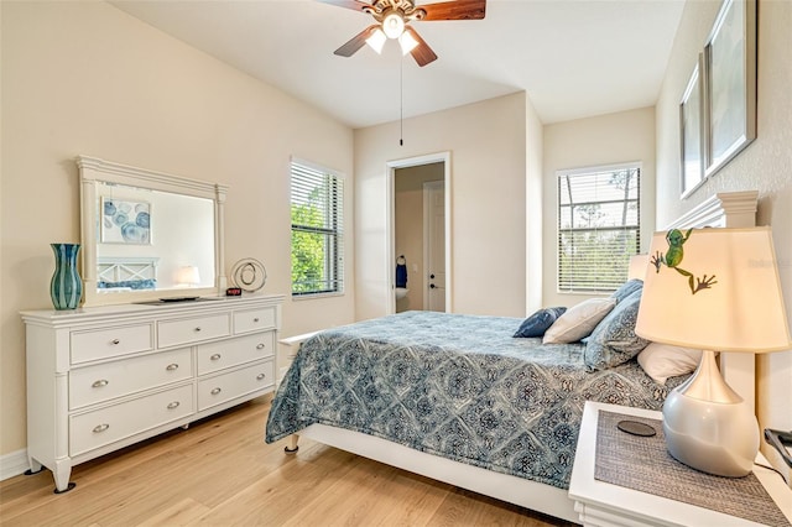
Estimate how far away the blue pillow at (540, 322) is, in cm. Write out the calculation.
Endpoints: (513, 337), (566, 307)
Actual size ≈ 34.6 cm
Size in pixels = √((566 - 513)² + (337 - 307)²) = 61 px
Focal length ≈ 380 px
Depth = focal length × actual size / size in pixels = 380 × 34.6 / 61 = 215.5 cm
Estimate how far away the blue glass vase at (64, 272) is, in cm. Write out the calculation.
Endpoints: (66, 243), (66, 310)
Actual size ≈ 38.6 cm
Size in pixels = 310 - 243 = 67 px
Depth = focal length × actual size / size in pixels = 380 × 38.6 / 67 = 218.9 cm
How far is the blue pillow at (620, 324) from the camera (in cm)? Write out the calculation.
Endpoints: (641, 294), (583, 352)
Actual size ≈ 33.0 cm
Size in pixels = √((641 - 583)² + (352 - 294)²) = 82 px
Depth = focal length × actual size / size in pixels = 380 × 33.0 / 82 = 152.9 cm
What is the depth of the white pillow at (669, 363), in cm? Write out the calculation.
Endpoints: (636, 359), (696, 368)
Actual size ≈ 22.6 cm
Size in pixels = √((696 - 636)² + (368 - 359)²) = 61 px
Depth = focal length × actual size / size in pixels = 380 × 22.6 / 61 = 140.8 cm
